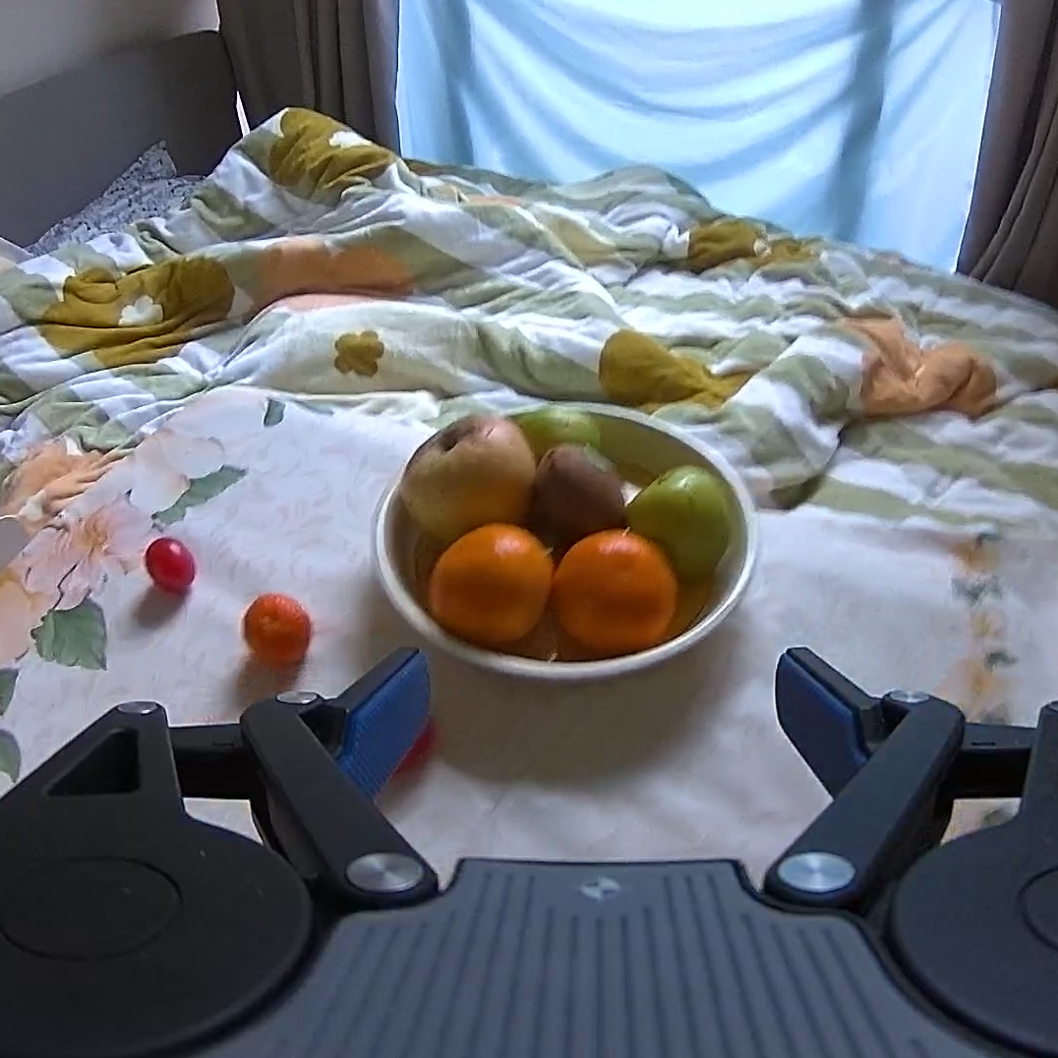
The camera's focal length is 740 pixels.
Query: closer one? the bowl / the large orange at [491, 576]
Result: the large orange
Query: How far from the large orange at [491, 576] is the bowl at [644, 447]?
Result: 15cm
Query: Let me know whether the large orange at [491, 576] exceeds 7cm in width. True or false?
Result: false
